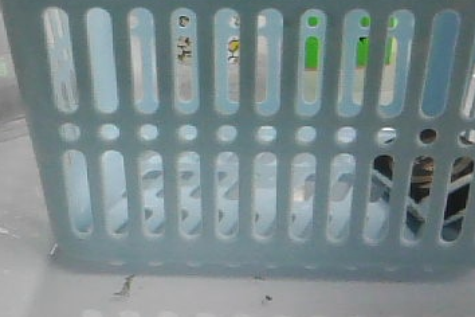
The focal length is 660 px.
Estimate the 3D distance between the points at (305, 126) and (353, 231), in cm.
6.7
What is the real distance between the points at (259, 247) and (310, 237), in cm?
2.7
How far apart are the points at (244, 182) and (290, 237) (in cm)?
4.1
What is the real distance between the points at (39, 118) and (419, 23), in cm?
18.4
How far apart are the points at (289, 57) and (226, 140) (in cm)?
5.3
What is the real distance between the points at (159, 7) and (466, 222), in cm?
18.9
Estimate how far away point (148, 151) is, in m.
0.32
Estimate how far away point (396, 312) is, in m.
0.34
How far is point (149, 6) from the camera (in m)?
0.29
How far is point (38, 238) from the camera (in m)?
0.39
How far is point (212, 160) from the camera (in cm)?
32.5
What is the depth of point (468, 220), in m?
0.34
